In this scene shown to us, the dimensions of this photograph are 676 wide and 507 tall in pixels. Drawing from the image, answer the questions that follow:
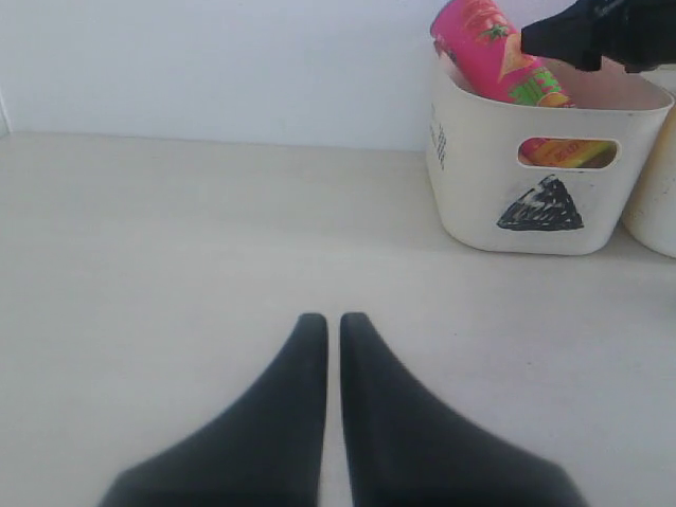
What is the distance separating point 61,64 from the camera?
0.62m

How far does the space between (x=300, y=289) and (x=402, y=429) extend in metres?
0.35

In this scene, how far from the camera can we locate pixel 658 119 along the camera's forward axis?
392 mm

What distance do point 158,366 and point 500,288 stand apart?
26.9 centimetres

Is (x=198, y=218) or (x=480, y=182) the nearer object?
(x=480, y=182)

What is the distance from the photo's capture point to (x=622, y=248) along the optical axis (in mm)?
490

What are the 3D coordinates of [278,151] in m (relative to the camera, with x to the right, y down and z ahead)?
(-0.075, -0.128, 0.648)

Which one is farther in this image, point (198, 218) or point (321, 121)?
point (321, 121)

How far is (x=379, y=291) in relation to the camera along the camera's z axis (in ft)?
1.38

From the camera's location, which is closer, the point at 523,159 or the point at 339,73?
the point at 523,159

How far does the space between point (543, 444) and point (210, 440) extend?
292mm

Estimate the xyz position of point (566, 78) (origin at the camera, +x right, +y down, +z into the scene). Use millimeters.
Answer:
(249, -191, 568)

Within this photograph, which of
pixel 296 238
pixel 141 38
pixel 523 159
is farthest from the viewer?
pixel 141 38

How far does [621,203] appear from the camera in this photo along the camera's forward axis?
0.44 metres

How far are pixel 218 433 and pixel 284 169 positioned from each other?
551mm

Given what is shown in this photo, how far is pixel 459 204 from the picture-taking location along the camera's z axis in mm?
449

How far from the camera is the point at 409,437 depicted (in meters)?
0.07

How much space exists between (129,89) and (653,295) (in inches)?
23.66

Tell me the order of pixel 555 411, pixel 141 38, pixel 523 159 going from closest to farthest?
pixel 555 411, pixel 523 159, pixel 141 38

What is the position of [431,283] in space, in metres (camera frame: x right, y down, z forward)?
(0.078, 0.024, 0.433)

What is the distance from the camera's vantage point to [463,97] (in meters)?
0.41

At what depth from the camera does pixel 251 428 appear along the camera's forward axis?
0.229 feet

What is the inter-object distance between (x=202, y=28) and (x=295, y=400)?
0.60 metres
